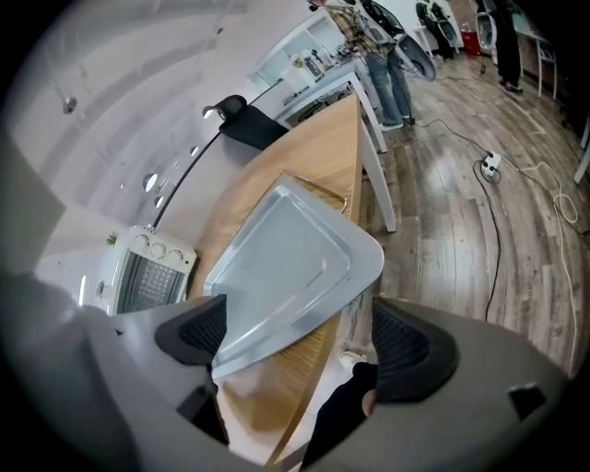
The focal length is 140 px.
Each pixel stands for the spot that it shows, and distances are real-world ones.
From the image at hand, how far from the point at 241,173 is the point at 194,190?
307 mm

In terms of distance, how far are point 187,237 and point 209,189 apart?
302 millimetres

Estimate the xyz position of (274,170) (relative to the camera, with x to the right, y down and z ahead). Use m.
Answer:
(-0.057, -0.165, 0.350)

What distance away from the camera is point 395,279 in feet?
2.114

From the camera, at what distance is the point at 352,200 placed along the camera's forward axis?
149 millimetres

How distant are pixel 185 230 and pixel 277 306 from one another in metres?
0.766

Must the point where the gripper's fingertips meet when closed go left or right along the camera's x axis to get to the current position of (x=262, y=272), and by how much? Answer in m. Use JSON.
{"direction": "left", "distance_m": 0.040}

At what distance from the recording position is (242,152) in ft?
2.860

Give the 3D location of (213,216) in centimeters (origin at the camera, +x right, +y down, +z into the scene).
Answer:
(-41.1, -8.0, 63.5)

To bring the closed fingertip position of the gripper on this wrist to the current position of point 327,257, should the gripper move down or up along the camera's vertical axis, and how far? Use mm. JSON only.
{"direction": "up", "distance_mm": 31}

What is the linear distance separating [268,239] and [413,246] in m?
0.827

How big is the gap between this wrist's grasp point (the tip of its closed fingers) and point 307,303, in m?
0.019

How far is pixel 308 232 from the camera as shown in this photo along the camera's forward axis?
0.165 m

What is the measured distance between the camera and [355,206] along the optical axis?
0.153 meters

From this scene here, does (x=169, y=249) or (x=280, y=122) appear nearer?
(x=169, y=249)

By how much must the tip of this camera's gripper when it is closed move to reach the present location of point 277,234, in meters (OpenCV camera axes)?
(-0.021, -0.049, 0.099)

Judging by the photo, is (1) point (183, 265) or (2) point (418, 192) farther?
(2) point (418, 192)

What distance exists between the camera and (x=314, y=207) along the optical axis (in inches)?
6.14

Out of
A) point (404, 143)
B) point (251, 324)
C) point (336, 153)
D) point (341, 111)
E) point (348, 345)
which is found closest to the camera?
point (251, 324)

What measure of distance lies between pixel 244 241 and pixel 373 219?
2.905 ft

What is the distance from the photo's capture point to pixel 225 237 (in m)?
0.364

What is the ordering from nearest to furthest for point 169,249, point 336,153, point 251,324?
point 251,324 → point 336,153 → point 169,249

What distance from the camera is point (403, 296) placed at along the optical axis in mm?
580

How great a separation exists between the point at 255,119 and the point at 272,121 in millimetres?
168

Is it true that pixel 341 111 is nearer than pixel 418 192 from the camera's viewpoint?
Yes

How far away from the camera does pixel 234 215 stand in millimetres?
395

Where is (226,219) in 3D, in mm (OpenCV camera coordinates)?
(-231, -41, 434)
